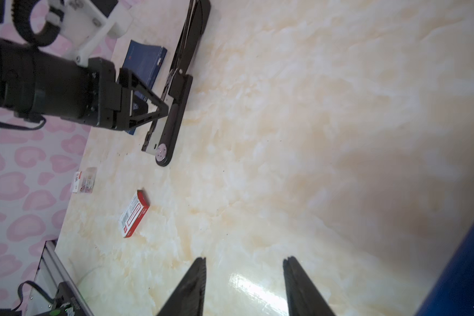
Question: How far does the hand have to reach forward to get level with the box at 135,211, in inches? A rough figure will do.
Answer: Around 7 in

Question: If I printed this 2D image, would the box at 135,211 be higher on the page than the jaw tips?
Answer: Yes

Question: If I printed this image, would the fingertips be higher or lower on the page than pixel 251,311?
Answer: Higher

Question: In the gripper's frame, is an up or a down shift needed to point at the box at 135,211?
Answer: Down

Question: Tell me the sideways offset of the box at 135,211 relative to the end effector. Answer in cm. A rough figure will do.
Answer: Left by 18 cm

